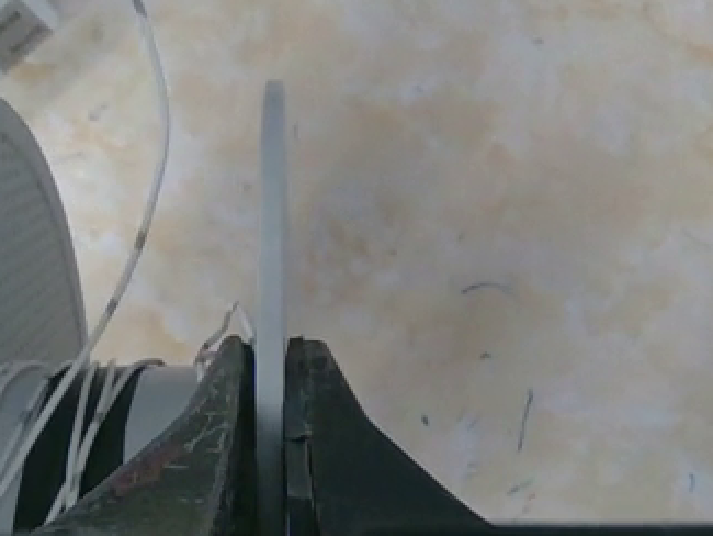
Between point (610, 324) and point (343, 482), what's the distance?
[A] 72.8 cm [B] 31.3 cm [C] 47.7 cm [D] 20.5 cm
B
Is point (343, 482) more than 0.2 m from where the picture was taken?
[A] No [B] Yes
A
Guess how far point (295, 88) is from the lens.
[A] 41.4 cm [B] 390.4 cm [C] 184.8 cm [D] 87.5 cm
A
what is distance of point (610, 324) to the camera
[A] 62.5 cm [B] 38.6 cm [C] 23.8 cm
B
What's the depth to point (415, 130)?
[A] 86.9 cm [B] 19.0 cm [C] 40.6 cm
C
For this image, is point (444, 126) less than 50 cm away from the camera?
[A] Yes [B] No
A
